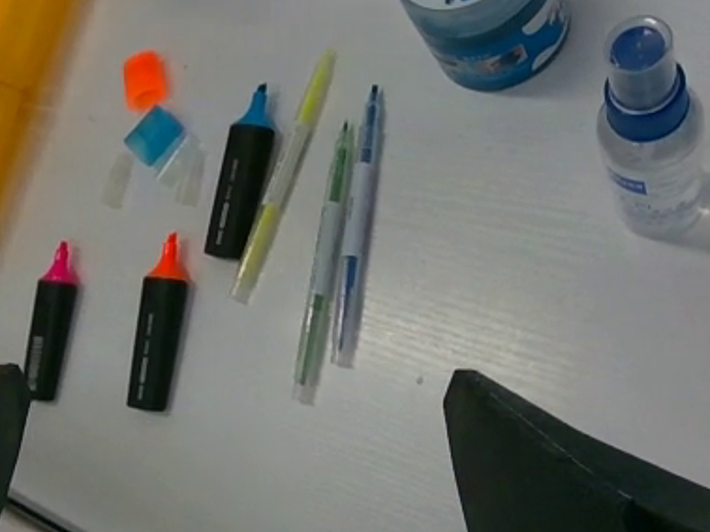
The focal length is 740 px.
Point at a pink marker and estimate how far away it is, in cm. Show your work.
Position in the image: (59, 284)
Edge pixels: (35, 399), (66, 242)
Span in pixels = sqrt((66 - 35)^2 + (399 - 242)^2) = 160 px
Actual span: about 9.8 cm
Depth = focal length * actual span / span in pixels = 740 * 9.8 / 160 = 45.3 cm
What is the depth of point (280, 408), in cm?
36.9
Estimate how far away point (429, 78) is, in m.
0.37
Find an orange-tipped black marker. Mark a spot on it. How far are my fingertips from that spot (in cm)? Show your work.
Where the fingertips would meet: at (231, 384), depth: about 14.9 cm
Orange-tipped black marker: at (166, 286), depth: about 40.5 cm
Ahead = object depth - fingertip depth = 40.5 - 14.9 = 25.6 cm
Right of the fingertips: about -4.6 cm
Down from the fingertips: about -2.1 cm
Straight-line distance = sqrt(ahead^2 + right^2 + down^2) = sqrt(25.6^2 + (-4.6)^2 + (-2.1)^2) = 26.1 cm
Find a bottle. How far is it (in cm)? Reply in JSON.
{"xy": [650, 117], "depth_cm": 21.5}
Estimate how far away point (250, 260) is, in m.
0.39
